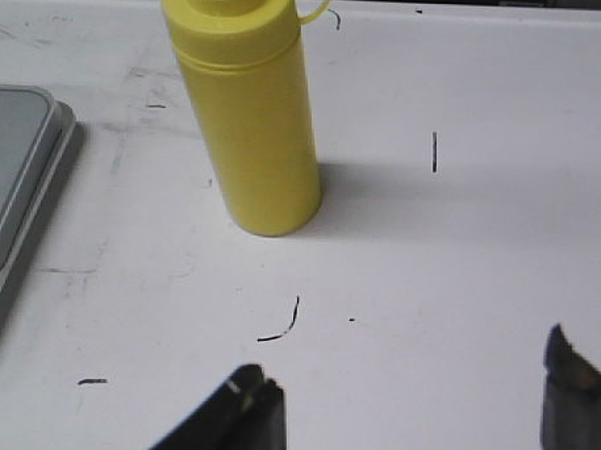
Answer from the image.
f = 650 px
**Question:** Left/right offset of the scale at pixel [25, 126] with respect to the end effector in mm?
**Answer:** left by 241mm

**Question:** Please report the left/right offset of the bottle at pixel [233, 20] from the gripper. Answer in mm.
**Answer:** left by 77mm

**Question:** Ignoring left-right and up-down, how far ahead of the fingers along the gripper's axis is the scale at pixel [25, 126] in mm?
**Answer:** 311mm

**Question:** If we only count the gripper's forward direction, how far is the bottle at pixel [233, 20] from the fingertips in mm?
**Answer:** 203mm

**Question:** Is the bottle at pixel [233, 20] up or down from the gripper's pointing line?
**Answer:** up

